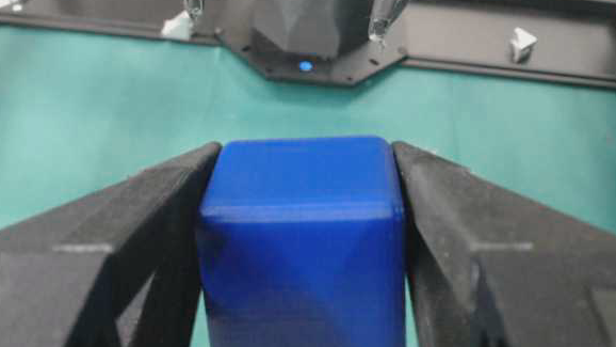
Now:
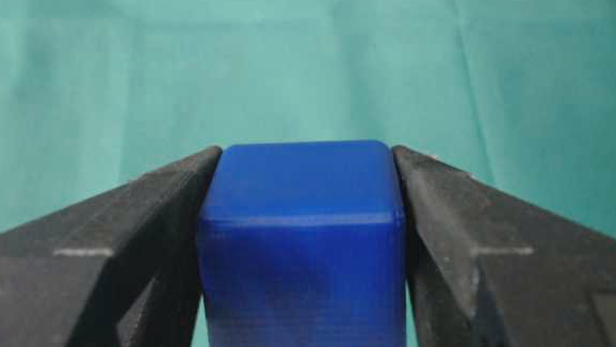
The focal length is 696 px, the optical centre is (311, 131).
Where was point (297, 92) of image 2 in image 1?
hidden
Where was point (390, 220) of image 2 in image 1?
moved
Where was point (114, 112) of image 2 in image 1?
hidden
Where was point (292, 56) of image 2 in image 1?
hidden
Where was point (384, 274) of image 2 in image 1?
moved
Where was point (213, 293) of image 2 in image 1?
moved
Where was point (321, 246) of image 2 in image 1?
moved
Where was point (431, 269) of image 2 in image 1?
on the gripper
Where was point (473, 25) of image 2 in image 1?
hidden
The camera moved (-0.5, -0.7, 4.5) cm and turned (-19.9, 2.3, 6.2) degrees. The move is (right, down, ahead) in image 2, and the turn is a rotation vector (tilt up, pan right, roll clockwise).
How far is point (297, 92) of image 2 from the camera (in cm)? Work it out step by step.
In image 1: hidden, so can't triangulate
Estimated depth ~ 45.5 cm
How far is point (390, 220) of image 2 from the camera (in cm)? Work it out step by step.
In image 1: it moved, so can't triangulate
Estimated depth ~ 11.9 cm
